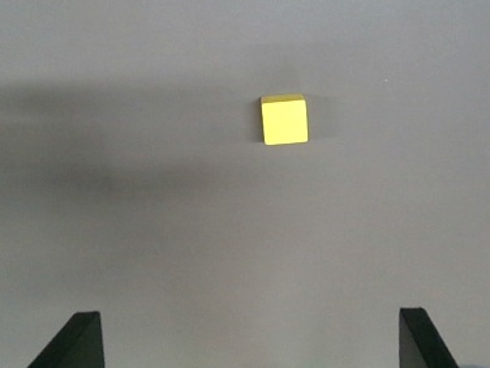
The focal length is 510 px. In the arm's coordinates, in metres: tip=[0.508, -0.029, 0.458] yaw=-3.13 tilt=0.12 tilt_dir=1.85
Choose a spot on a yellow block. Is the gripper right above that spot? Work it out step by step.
Yellow block: pixel (283, 112)
Spot straight below the gripper: (259, 98)
Error right in the image ≈ 0.026 m
Error up in the image ≈ -0.010 m
Image right, in the arm's axes = (cos(yaw), sin(yaw)) = (cos(-3.13), sin(-3.13)) = (-1.000, -0.012)
Image up, in the arm's axes = (-sin(yaw), cos(yaw)) = (0.012, -1.000)
Move = error right × image right + error up × image up = 0.026 × (-1.000, -0.012) + (-0.010) × (0.012, -1.000) = (-0.026, 0.010) m
Goal = tip + move = (0.508, -0.029) + (-0.026, 0.010) = (0.482, -0.019) m
Length of the move = √((-0.026)² + 0.010²) = 0.028 m
Lined up (within 0.02 m)? 0.028 ≥ 0.02, so no
